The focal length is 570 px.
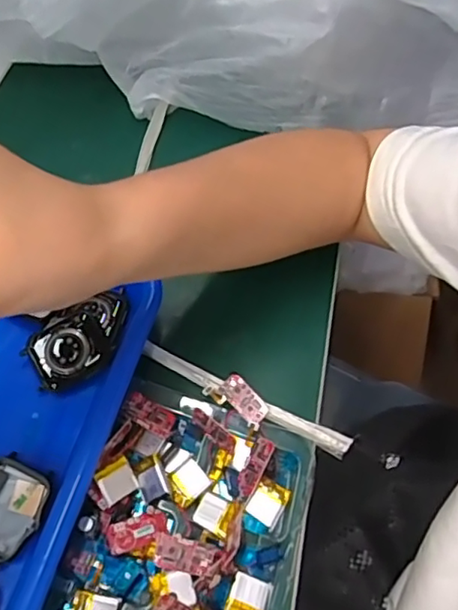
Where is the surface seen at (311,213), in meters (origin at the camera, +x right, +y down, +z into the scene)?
(0.044, -0.050, 0.306)

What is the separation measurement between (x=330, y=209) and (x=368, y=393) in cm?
29.1

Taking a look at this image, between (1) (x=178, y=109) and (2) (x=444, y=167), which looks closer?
(2) (x=444, y=167)

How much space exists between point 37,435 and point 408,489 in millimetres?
264

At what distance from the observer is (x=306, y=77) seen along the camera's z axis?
1.253 feet

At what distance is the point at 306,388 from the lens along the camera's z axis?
14.21 inches

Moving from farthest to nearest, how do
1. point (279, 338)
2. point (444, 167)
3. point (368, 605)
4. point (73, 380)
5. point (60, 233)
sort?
1. point (368, 605)
2. point (279, 338)
3. point (73, 380)
4. point (444, 167)
5. point (60, 233)

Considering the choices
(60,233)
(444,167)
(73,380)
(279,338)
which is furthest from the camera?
(279,338)

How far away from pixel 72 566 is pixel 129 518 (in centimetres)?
3.5

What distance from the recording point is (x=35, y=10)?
34.7 cm

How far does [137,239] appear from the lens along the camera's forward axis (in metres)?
0.201

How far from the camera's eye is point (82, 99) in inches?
16.99

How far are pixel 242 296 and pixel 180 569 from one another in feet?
0.517

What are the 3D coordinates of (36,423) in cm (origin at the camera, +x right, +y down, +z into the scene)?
(-10.4, 6.2, 31.2)

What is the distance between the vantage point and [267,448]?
1.009ft

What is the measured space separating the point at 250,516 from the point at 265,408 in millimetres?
56

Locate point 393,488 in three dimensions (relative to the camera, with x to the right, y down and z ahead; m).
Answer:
(0.118, 0.130, 0.428)

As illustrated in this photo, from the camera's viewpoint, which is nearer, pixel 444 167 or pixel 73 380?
pixel 444 167

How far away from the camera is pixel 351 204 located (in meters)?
0.324

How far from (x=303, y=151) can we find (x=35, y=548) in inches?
9.61

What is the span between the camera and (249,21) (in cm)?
36.6

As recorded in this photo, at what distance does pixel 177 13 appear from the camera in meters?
0.391

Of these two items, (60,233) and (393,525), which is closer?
(60,233)
